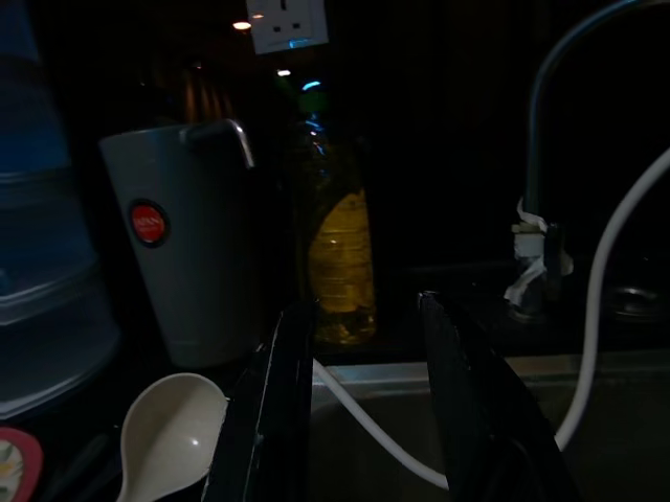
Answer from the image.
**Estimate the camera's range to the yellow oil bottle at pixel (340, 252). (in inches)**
17.2 in.

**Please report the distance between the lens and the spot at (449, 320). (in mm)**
89 mm.

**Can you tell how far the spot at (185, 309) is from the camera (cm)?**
40.3 cm.

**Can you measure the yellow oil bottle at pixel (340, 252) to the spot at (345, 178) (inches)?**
3.0 in.

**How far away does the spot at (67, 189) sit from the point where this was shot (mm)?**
404 mm.

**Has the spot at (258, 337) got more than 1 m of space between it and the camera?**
No.

